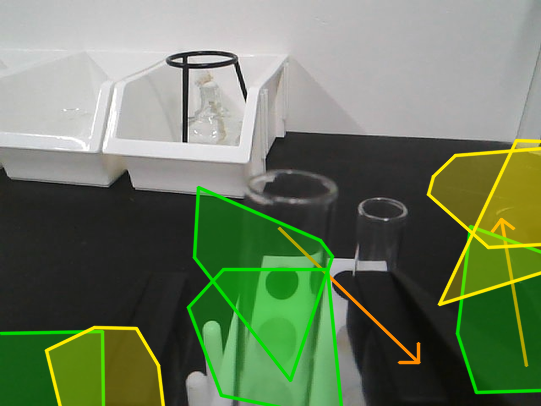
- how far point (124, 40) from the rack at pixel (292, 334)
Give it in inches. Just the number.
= 24.0
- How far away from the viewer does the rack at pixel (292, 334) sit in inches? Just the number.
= 4.2
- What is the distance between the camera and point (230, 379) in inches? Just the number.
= 5.5
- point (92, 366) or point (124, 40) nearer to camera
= point (92, 366)
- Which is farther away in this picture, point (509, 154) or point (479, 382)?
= point (509, 154)
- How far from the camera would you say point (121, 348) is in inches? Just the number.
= 3.1
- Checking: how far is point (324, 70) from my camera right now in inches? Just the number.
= 22.9
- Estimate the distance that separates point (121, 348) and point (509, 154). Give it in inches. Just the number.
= 22.7
